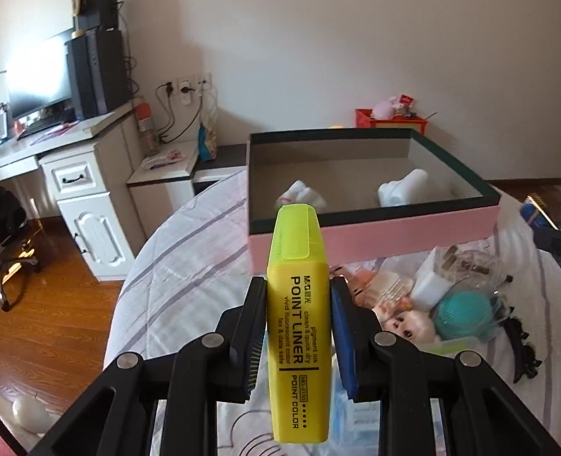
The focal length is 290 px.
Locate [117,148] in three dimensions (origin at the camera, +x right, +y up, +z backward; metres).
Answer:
(-0.669, 0.314, -1.000)

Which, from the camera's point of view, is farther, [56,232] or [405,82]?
[56,232]

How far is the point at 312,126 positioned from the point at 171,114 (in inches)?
28.72

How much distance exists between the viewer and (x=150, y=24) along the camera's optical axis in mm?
1010

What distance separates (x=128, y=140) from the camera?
3.584 feet

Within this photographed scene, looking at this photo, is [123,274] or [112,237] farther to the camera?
[123,274]

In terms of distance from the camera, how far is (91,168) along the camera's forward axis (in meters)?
0.864

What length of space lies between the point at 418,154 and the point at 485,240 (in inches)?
7.93

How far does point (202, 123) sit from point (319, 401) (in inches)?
48.87

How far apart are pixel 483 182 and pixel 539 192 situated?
245.0 cm

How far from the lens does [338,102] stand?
134.5cm

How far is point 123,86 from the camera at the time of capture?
3.475ft

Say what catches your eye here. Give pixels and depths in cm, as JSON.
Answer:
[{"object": "yellow highlighter", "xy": [300, 324], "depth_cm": 9.5}, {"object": "pink storage box", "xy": [372, 227], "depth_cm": 24.9}, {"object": "black hair clip", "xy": [520, 348], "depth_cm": 15.5}, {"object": "doll", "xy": [409, 322], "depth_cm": 17.6}, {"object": "white charger", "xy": [430, 285], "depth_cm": 19.5}, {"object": "desk", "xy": [70, 167], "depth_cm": 84.4}]

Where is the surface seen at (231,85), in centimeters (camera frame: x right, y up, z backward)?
(-24.4, 68.4, -124.9)

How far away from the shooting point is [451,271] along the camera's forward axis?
19.5cm

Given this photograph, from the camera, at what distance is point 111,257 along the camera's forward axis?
1.116 metres

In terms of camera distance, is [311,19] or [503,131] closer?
[311,19]

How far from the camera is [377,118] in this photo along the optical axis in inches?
49.93
